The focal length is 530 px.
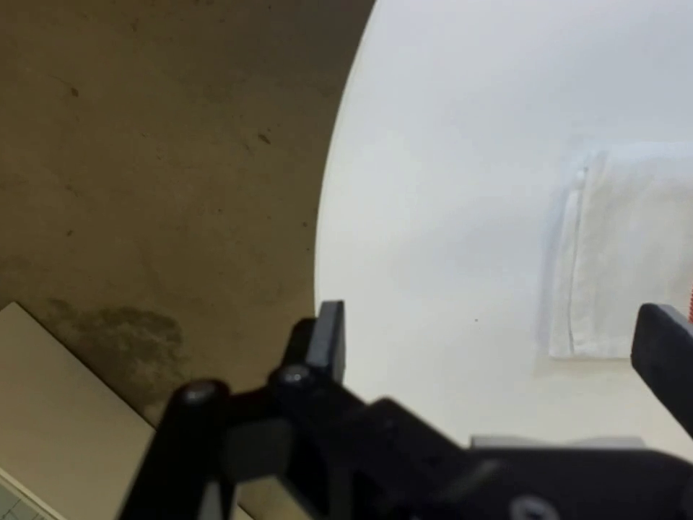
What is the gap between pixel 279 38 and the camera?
1.037m

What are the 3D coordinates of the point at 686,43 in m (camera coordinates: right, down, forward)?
(0.169, -0.108, 0.251)

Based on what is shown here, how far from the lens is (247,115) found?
1.117 m

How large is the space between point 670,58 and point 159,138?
3.578 ft

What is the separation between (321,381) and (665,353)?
0.095m

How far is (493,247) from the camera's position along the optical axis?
315 mm

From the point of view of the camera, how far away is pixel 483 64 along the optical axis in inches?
10.71

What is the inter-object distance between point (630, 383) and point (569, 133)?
179 millimetres

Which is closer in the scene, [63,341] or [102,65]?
[102,65]

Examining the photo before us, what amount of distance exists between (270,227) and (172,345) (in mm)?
470

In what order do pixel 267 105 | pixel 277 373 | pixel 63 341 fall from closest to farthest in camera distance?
1. pixel 277 373
2. pixel 267 105
3. pixel 63 341

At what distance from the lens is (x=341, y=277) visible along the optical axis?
0.345 meters

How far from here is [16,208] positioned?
1.326m

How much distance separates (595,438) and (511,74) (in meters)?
0.264

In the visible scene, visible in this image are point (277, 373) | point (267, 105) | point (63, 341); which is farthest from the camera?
point (63, 341)

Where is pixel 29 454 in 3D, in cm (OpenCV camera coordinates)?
(-73.8, 45.7, 130.8)

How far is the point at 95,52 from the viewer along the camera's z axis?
111.3 cm

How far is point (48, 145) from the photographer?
123.1cm

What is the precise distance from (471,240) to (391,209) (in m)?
0.052

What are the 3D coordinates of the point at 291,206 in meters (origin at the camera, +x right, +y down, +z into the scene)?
(-0.120, -0.120, 1.196)

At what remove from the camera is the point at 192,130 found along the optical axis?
115.3 centimetres

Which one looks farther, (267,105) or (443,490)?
(267,105)

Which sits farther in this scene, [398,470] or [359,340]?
[359,340]
